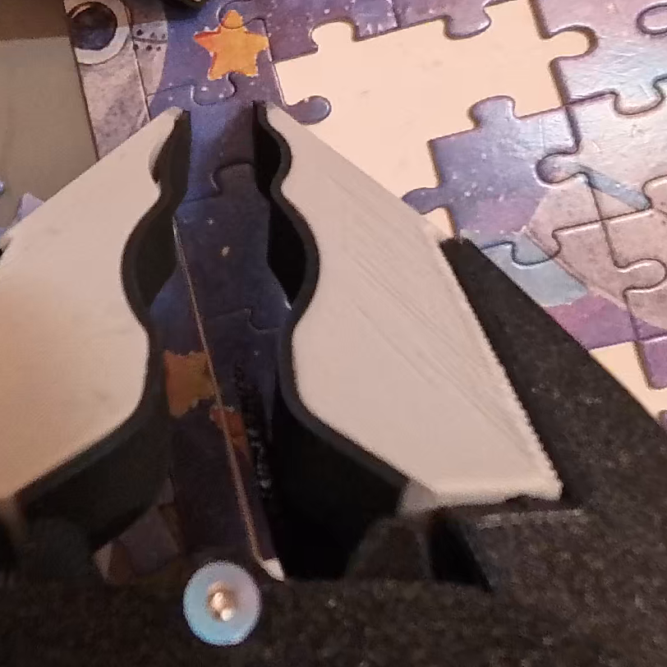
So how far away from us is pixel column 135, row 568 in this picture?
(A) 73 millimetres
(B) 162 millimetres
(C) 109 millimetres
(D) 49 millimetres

(B) 162 millimetres

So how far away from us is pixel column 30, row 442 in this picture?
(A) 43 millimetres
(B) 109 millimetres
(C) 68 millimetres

(C) 68 millimetres

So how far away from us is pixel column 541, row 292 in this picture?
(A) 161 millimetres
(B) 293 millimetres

(A) 161 millimetres

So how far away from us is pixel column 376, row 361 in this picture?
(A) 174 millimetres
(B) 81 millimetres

(B) 81 millimetres

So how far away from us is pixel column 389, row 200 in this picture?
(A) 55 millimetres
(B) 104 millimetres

(B) 104 millimetres

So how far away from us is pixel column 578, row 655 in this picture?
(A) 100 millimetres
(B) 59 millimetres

(B) 59 millimetres

